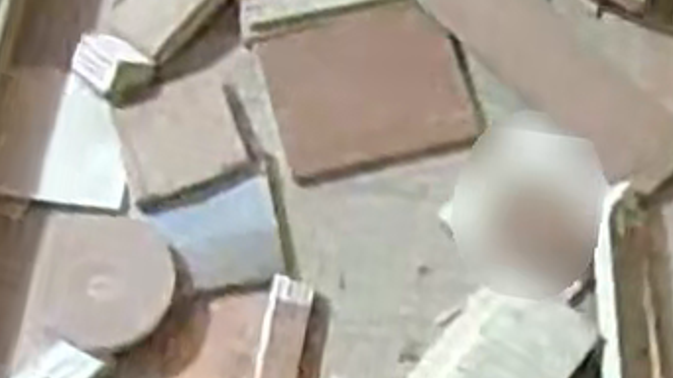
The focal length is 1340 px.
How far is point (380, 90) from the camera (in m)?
0.750
